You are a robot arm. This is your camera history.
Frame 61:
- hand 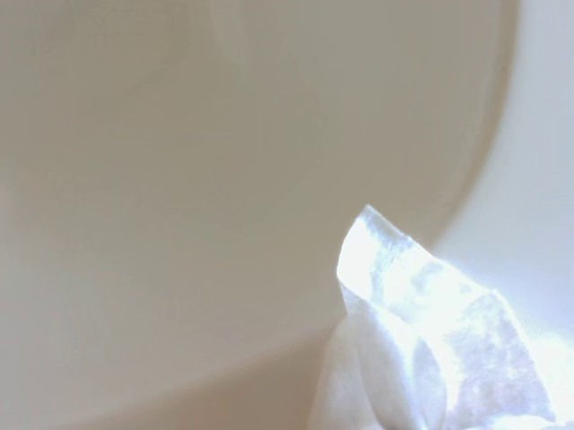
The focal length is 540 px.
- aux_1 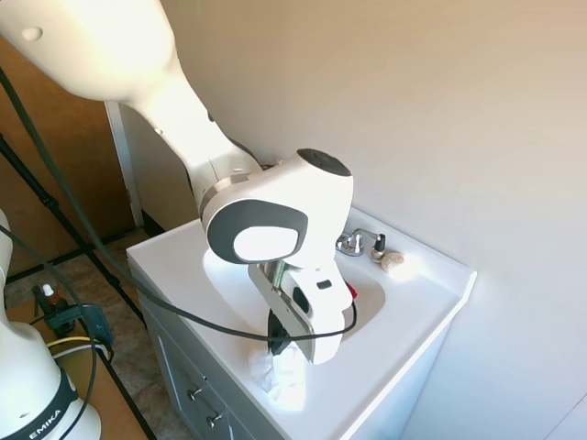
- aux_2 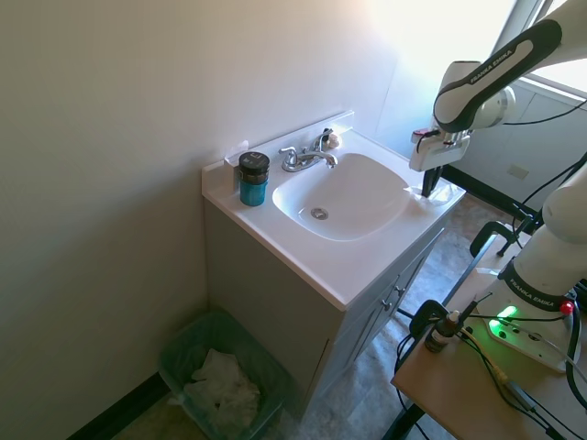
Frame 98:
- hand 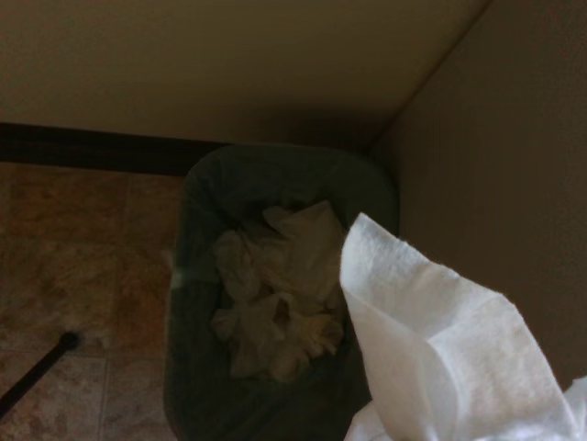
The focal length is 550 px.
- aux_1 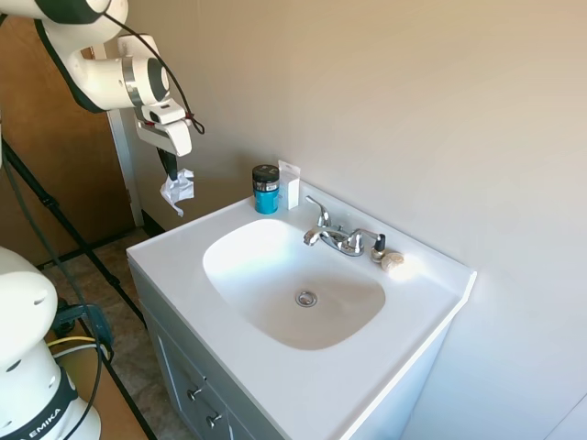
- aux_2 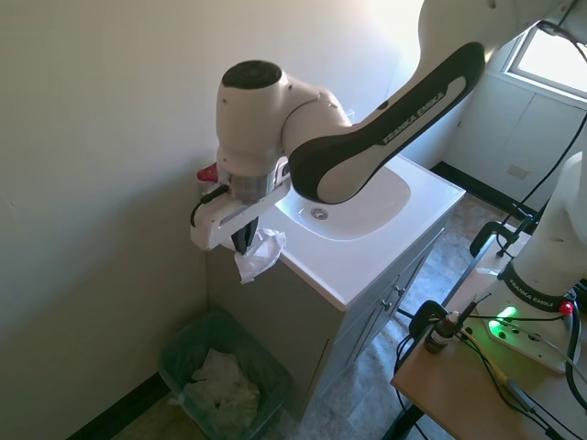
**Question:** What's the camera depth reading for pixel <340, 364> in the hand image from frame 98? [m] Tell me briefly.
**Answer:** Pixel <340, 364> in the hand image from frame 98 sits about 0.698 meters away.

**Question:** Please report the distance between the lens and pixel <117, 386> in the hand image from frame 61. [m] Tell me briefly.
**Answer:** Approximately 0.178 meters.

